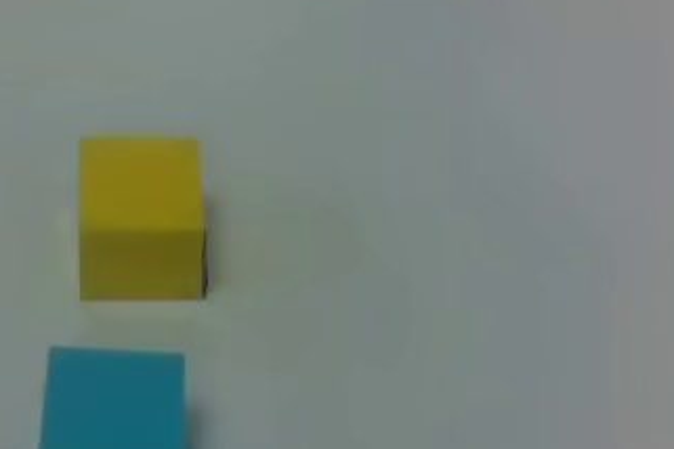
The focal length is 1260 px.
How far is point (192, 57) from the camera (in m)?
0.51
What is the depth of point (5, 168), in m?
0.47
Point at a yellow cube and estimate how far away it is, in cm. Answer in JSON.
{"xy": [141, 219], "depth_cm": 40.6}
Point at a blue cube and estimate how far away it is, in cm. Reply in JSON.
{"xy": [114, 439], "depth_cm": 36.0}
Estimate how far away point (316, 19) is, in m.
0.53
